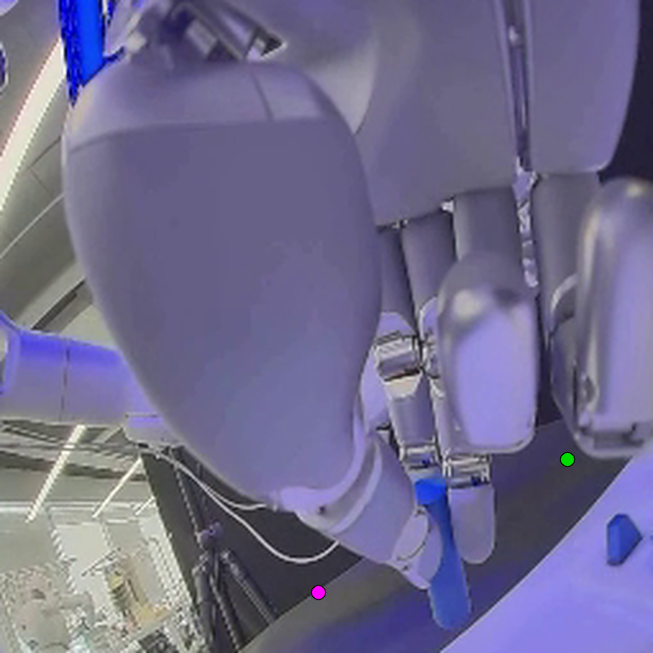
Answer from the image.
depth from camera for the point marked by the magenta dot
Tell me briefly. The camera is 52.5 centimetres from the point marked by the magenta dot.
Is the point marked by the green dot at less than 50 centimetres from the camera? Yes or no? yes
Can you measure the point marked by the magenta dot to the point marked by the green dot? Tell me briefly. Around 44.3 centimetres.
